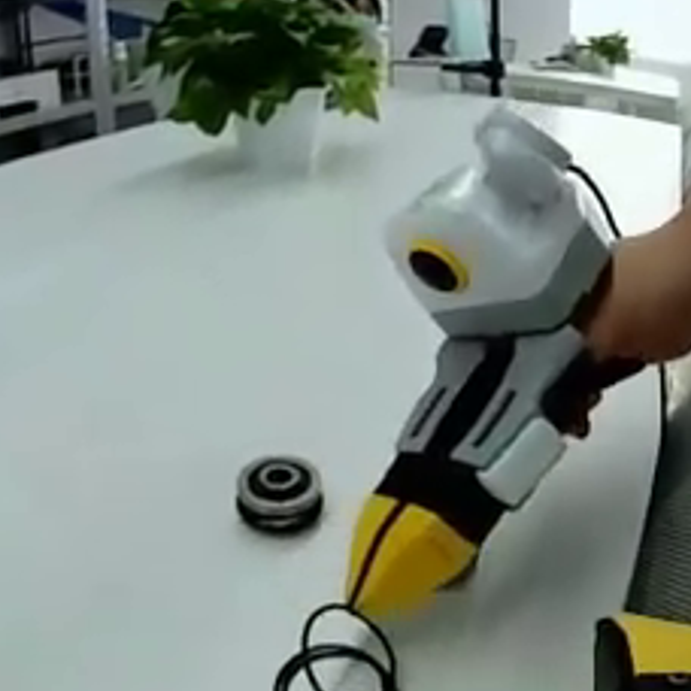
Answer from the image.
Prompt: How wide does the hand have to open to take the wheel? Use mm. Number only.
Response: 41

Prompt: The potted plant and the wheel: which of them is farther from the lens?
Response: potted plant

